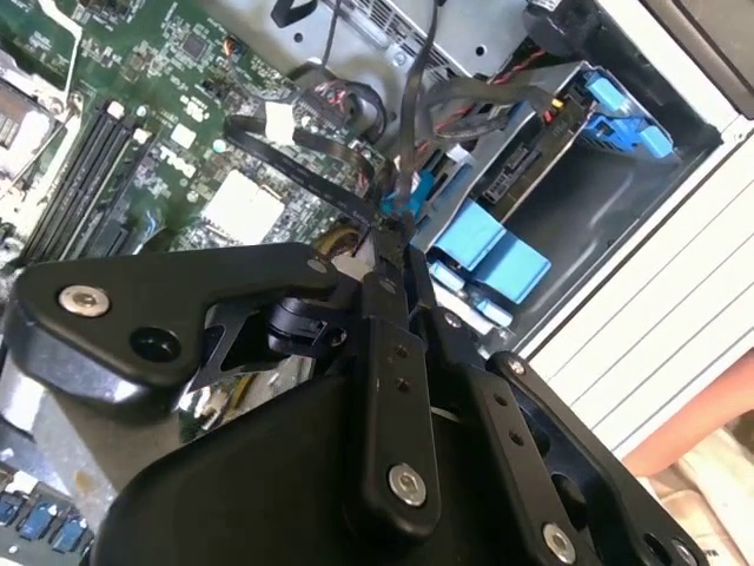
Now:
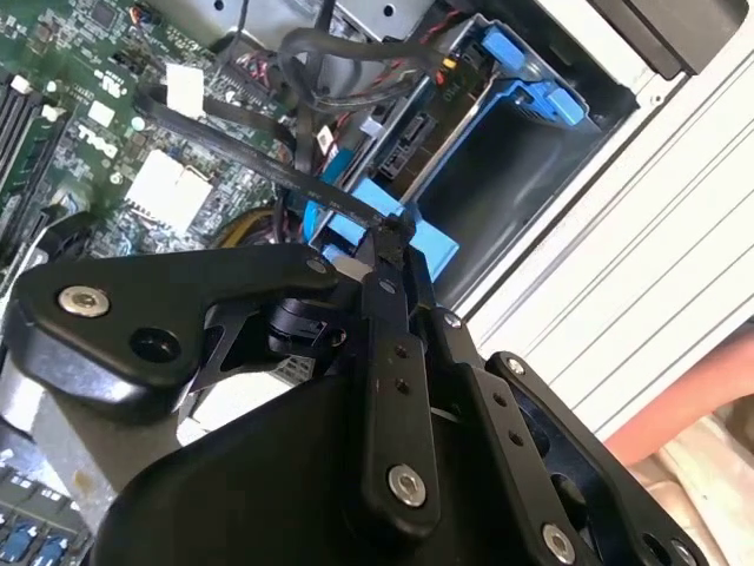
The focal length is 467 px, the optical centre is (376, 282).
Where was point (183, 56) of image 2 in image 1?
[264, 83]
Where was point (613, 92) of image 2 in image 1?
[699, 129]
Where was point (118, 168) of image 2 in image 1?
[194, 186]
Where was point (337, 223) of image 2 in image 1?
[443, 242]
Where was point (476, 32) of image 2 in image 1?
[578, 75]
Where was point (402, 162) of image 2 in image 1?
[504, 188]
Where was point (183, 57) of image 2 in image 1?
[264, 84]
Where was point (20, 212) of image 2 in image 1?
[99, 229]
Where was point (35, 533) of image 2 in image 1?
hidden
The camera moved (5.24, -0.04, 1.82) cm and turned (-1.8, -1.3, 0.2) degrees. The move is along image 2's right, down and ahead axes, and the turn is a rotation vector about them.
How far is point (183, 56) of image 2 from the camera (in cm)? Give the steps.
Same point in image 1: (264, 83)
Lens distortion: small
Corrected for the turn = (264, 83) rotated by (1.8, 1.3, -0.2) degrees = (273, 67)
Parallax in x = 273 − 183 = 90 px
Pixels from centre = 273 − 376 = -103 px
Depth = (focal length × move right − pixels from centre × move ahead) / parallax = (467 × 5.24 − (-103) × 1.82) / 90 = (2447.08 − (-187.46)) / 90 = 2634.54 / 90 = 29.3 cm
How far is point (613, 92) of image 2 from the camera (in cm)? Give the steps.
Same point in image 1: (699, 129)
Lens distortion: small
Corrected for the turn = (699, 129) rotated by (1.8, 1.3, -0.2) degrees = (718, 109)
Parallax in x = 718 − 613 = 105 px
Pixels from centre = 718 − 376 = 342 px
Depth = (focal length × move right − pixels from centre × move ahead) / parallax = (467 × 5.24 − 342 × 1.82) / 105 = (2447.08 − 622.44) / 105 = 1824.64 / 105 = 17.4 cm
